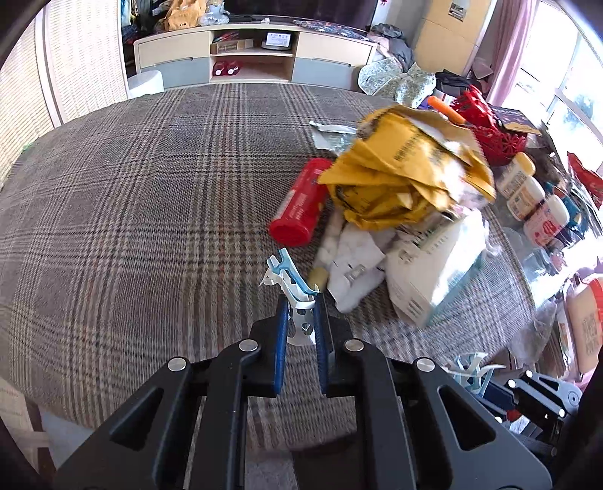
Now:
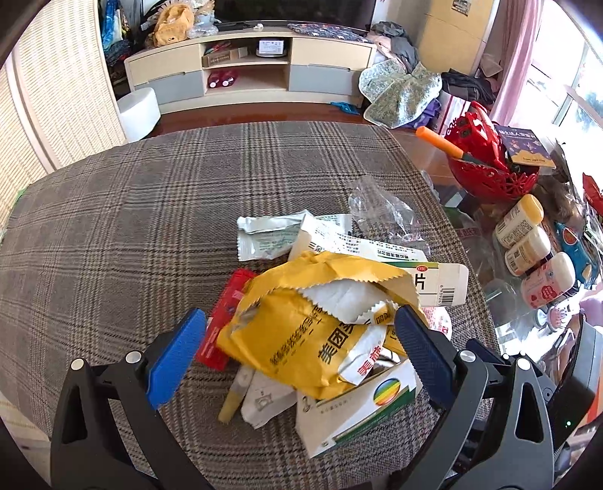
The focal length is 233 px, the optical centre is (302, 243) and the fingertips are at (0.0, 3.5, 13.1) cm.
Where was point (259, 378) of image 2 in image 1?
[345, 248]
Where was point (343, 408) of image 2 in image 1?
[446, 244]
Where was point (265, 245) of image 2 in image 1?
[334, 144]
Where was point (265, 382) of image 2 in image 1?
[352, 252]
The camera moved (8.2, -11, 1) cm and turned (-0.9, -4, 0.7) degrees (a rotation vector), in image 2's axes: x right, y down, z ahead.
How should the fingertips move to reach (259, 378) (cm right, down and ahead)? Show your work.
Match in image 1: (345, 248)
Lens distortion: too large to triangulate
Estimated depth: about 17.2 cm
Right of the camera: about -3.7 cm
Down from the camera: about 11.5 cm
Offset = (right, down, depth) - fingertips = (-3.7, 11.5, 17.2) - (0.0, 3.5, 13.1) = (-3.7, 8.0, 4.1) cm
Is that point where the fingertips would close? no
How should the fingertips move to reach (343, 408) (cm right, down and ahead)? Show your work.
Match in image 1: (446, 244)
Lens distortion: too large to triangulate
Estimated depth: about 12.1 cm
Right of the camera: about 2.7 cm
Down from the camera: about 10.7 cm
Offset = (right, down, depth) - fingertips = (2.7, 10.7, 12.1) - (0.0, 3.5, 13.1) = (2.7, 7.2, -1.0) cm
Is that point where the fingertips would close? no
